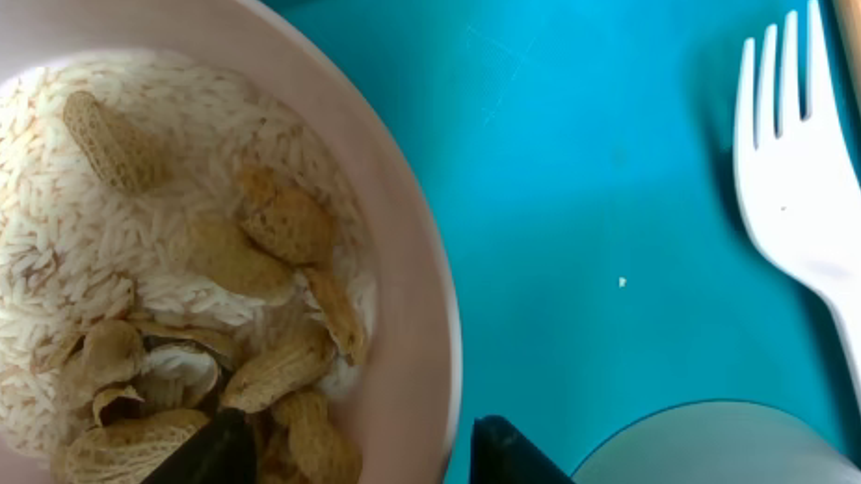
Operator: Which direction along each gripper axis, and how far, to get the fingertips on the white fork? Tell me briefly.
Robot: 9.0 cm to the right, 2.2 cm up and 4.1 cm forward, gripper frame.
